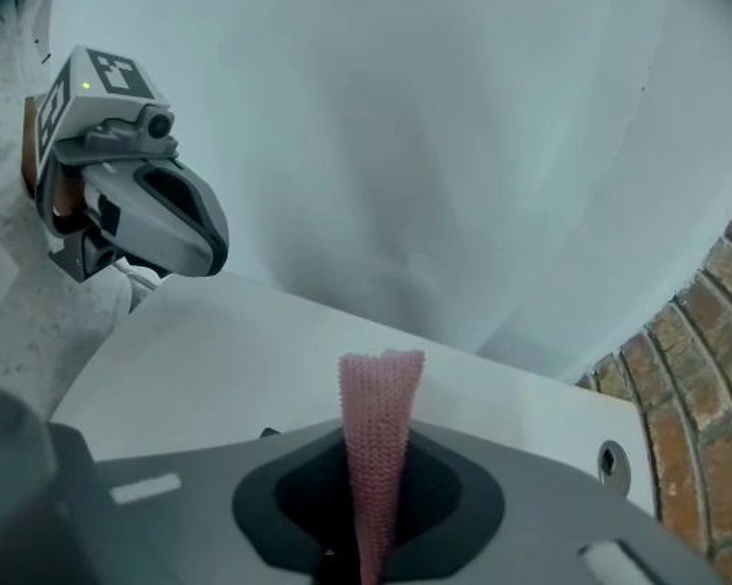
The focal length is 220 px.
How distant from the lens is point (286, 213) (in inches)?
18.11

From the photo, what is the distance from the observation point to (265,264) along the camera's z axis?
0.576m

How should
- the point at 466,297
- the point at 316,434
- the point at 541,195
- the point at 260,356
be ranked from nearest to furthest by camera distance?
the point at 316,434 → the point at 260,356 → the point at 541,195 → the point at 466,297

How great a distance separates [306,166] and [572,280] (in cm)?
46.7

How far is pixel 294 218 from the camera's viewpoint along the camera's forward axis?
1.507 ft

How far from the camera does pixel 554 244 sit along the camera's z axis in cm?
21.0

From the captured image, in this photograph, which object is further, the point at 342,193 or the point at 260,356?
the point at 342,193

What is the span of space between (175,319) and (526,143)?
49.4 centimetres

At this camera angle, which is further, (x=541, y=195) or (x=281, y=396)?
(x=541, y=195)

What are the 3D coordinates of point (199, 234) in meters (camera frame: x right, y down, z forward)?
(-0.097, -0.035, 0.110)

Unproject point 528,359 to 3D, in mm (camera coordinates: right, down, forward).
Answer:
(283, 113, 313)

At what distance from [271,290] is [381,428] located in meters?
0.186

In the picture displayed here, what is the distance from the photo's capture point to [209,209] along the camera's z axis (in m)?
0.135

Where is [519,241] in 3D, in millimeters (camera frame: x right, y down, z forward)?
(239, -85, 296)

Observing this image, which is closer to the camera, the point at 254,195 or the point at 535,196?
the point at 535,196

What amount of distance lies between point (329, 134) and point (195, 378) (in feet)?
1.296

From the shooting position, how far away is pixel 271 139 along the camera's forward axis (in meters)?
0.365

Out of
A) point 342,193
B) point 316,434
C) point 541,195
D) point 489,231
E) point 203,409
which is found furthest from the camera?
point 342,193

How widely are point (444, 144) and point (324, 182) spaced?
8.63 inches

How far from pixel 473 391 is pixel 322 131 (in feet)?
1.425

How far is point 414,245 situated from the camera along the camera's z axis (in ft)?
1.390

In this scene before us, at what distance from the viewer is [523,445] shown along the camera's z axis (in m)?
0.122

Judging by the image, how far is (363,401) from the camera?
0.236ft
